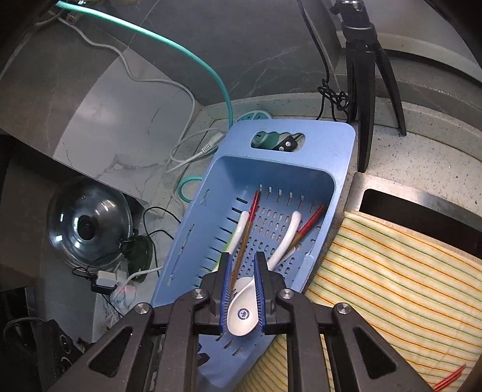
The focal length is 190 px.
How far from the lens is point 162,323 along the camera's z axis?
6.4cm

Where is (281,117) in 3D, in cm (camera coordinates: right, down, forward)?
(7.5, -17.6, 31.8)

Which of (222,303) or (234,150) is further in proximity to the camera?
(234,150)

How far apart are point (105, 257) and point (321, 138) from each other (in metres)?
0.61

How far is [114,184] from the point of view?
341 mm

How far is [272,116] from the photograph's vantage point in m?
0.33

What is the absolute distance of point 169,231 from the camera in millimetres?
404

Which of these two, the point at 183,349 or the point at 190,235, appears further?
the point at 190,235

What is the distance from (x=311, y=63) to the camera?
18.8 centimetres

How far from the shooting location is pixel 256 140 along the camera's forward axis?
0.22 metres

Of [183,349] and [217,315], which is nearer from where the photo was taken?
[183,349]

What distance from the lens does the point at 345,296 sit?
0.485 feet

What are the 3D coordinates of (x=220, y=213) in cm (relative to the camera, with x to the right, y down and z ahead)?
(-3.3, 0.5, 28.1)

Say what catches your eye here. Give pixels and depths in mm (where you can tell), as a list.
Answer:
- glass pot lid (87, 223)
- tripod (364, 90): 120 mm

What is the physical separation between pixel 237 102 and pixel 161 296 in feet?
1.29

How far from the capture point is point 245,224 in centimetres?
26.9

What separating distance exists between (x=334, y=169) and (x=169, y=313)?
0.16 meters

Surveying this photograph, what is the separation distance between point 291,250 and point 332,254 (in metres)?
0.06
